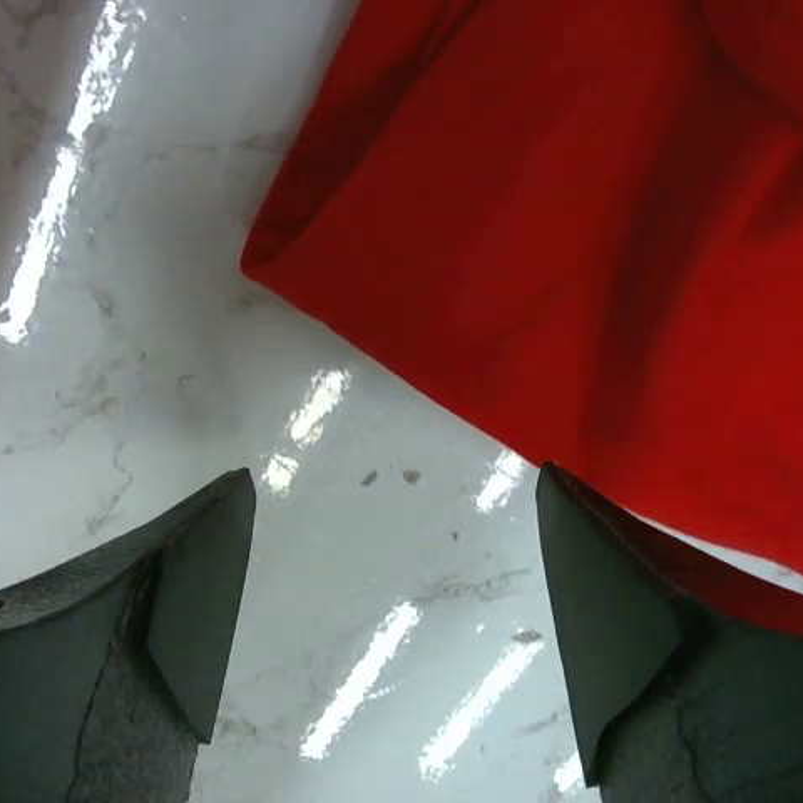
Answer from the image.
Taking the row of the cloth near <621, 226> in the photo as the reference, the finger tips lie below it.
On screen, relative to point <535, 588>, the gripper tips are higher.
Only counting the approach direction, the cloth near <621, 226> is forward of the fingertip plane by 5.0 cm.
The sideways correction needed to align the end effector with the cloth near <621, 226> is 5.5 cm right.
